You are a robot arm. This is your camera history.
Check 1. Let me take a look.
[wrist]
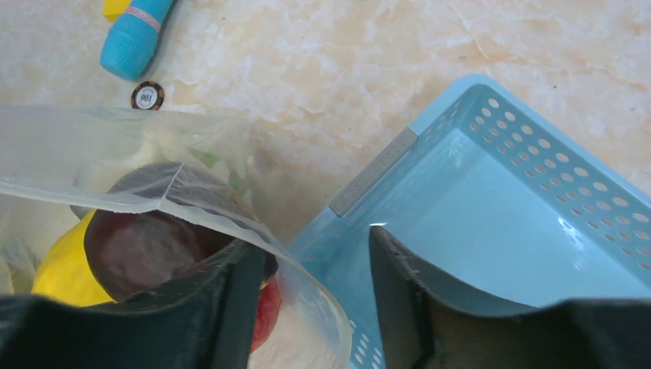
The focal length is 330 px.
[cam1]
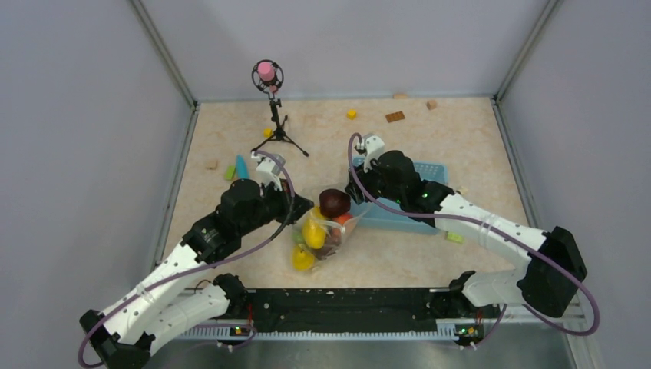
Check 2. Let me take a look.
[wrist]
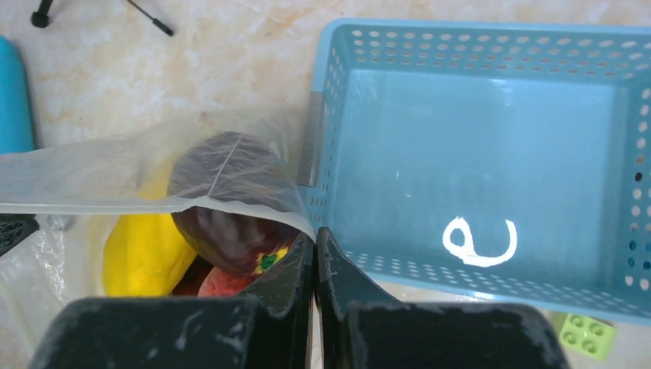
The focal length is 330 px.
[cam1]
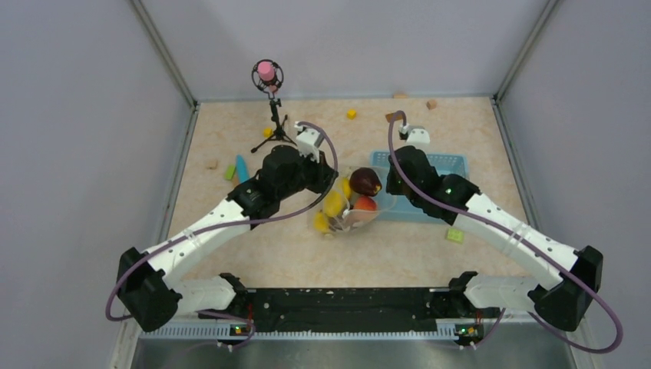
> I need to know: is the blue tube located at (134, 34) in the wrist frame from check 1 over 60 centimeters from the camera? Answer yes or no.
no
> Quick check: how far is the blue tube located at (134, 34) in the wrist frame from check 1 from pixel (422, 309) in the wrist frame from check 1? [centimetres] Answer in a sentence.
The direct distance between the blue tube located at (134, 34) in the wrist frame from check 1 and pixel (422, 309) in the wrist frame from check 1 works out to 40.0 centimeters.
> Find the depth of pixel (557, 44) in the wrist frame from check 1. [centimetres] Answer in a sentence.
The distance from the camera to pixel (557, 44) in the wrist frame from check 1 is 31.0 centimeters.
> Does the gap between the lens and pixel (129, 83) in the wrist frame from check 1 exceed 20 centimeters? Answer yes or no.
yes
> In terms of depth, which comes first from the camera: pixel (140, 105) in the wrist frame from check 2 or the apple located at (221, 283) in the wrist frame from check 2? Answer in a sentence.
Between pixel (140, 105) in the wrist frame from check 2 and the apple located at (221, 283) in the wrist frame from check 2, the one closer to the camera is the apple located at (221, 283) in the wrist frame from check 2.
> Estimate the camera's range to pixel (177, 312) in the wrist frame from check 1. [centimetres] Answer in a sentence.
The z-distance from the camera to pixel (177, 312) in the wrist frame from check 1 is 6.1 centimeters.
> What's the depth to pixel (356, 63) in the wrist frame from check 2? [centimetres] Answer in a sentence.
Pixel (356, 63) in the wrist frame from check 2 is at a depth of 33.6 centimeters.
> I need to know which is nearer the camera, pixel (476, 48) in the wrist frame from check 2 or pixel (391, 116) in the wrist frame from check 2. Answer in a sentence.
Between pixel (476, 48) in the wrist frame from check 2 and pixel (391, 116) in the wrist frame from check 2, the one more in the foreground is pixel (476, 48) in the wrist frame from check 2.
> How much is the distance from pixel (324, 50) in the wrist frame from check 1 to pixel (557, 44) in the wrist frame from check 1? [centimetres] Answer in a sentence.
The Euclidean distance from pixel (324, 50) in the wrist frame from check 1 to pixel (557, 44) in the wrist frame from check 1 measures 22.4 centimeters.
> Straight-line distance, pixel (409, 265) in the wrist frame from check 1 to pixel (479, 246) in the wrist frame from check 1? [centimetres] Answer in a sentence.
distance from pixel (409, 265) in the wrist frame from check 1 to pixel (479, 246) in the wrist frame from check 1 is roughly 22.4 centimeters
